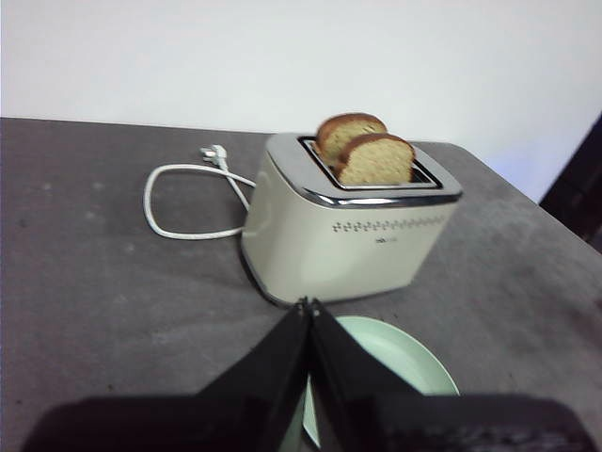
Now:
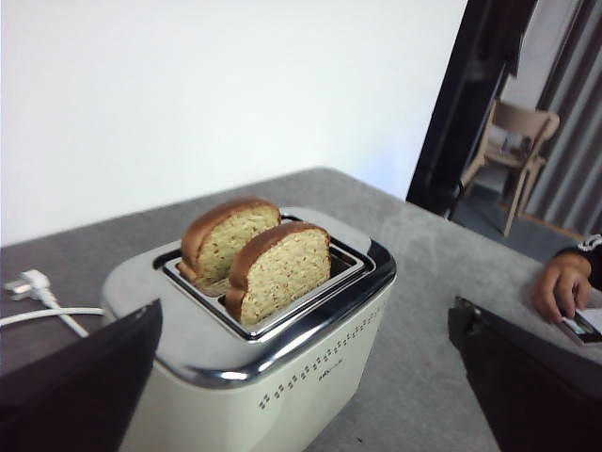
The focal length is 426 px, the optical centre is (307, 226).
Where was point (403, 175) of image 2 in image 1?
[540, 181]
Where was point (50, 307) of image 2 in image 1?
[223, 170]
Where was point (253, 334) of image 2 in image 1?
[342, 187]
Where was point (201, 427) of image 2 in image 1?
[298, 227]
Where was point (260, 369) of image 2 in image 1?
[339, 202]
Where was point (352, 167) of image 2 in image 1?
[485, 155]
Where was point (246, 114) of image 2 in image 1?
[398, 78]
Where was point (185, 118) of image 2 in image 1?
[348, 69]
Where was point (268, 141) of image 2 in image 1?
[410, 107]
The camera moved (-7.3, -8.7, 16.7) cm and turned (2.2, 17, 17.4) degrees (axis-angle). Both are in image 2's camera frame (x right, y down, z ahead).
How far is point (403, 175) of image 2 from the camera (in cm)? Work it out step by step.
In image 1: (540, 181)
Lens distortion: small
With the camera's turn undone = (540, 181) rotated by (-2.2, -17, -17.4) degrees = (377, 158)
Parallax in x = 377 − 403 = -26 px
Pixels from centre = 377 − 307 = 70 px
Depth = (focal length × move right − pixels from centre × move ahead) ÷ parallax = (426 × (-7.3) − 70 × 16.7) ÷ (-26) = (-3109.8 − 1169) ÷ (-26) = -4278.8 ÷ (-26) = 164.6 cm
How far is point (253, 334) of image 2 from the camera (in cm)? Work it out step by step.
In image 1: (342, 187)
Lens distortion: small
With the camera's turn undone = (342, 187) rotated by (-2.2, -17, -17.4) degrees = (205, 213)
Parallax in y = 213 − 334 = -121 px
Pixels from centre = 213 − 226 = -13 px
Depth = (focal length × move down − pixels from centre × move ahead) ÷ parallax = (426 × (-8.7) − (-13) × 16.7) ÷ (-121) = (-3706.2 − (-217.1)) ÷ (-121) = -3489.1 ÷ (-121) = 28.8 cm
